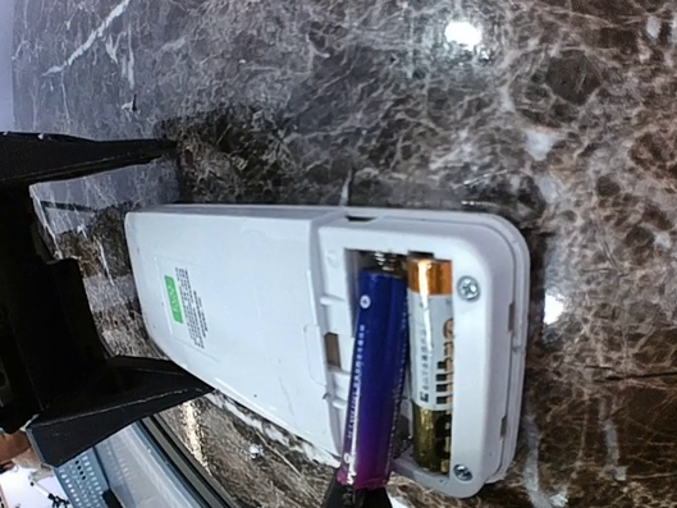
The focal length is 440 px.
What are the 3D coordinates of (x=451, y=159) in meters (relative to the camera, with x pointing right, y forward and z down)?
(0.020, 0.074, -0.017)

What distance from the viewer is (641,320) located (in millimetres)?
57

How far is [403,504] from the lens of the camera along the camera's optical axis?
0.107m

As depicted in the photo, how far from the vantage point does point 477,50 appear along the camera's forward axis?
0.214 ft

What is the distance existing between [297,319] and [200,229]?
1.50 inches

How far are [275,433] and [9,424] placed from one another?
10.9 centimetres

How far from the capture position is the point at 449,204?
77 mm

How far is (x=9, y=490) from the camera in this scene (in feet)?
8.133

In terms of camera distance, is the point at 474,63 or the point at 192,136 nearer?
the point at 474,63

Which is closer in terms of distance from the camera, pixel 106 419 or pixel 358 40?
pixel 358 40

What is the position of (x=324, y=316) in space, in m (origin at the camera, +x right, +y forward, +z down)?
(-0.003, 0.084, 0.012)

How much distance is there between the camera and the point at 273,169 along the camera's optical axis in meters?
0.108

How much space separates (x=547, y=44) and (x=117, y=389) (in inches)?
6.65

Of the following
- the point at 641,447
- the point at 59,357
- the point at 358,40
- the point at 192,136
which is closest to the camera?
the point at 641,447

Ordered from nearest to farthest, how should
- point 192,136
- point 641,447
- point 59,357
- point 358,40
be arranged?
point 641,447 < point 358,40 < point 192,136 < point 59,357

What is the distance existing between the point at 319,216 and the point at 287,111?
1.34 inches

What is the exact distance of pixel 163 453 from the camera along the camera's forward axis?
26.7 cm

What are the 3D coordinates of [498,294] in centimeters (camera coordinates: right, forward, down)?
(2.3, 6.1, 0.6)

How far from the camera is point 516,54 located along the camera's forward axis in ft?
0.200

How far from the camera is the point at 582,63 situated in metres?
0.054

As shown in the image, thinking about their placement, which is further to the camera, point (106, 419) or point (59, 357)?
point (59, 357)

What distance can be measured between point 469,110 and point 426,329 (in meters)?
0.037
